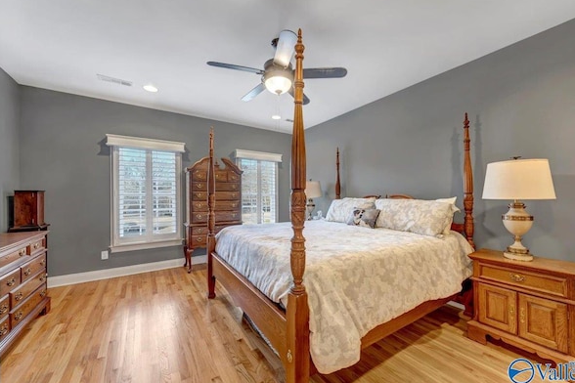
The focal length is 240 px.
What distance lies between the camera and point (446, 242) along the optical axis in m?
2.29

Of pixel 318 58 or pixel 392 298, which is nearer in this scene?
pixel 392 298

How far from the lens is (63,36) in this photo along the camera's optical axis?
2297 millimetres

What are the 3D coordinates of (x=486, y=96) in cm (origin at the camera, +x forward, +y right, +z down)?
(252, 216, -103)

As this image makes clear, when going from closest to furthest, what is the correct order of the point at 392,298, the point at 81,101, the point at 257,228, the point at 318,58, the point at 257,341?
the point at 392,298 < the point at 257,341 < the point at 318,58 < the point at 257,228 < the point at 81,101

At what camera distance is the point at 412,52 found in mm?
2469

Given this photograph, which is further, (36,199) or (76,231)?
(76,231)

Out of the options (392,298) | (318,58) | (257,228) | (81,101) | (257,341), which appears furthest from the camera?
(81,101)

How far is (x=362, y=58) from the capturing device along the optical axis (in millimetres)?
2571

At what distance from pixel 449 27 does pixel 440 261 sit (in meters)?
2.10

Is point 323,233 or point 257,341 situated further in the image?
point 323,233

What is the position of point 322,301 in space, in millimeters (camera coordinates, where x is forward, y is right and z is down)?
(1446, 211, 649)

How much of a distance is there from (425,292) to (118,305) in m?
3.22

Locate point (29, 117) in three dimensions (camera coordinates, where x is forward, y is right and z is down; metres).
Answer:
(3.35, -3.41, -0.99)

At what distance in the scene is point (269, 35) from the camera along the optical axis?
2215 mm

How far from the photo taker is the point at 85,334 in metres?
2.31

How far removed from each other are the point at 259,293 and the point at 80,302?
2528 mm

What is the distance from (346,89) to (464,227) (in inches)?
89.6

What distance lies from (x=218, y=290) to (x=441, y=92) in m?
3.81

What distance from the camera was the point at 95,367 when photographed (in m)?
1.89

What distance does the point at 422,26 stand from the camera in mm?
2073

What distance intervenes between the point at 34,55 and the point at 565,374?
5427mm

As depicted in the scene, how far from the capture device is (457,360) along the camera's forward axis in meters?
1.88
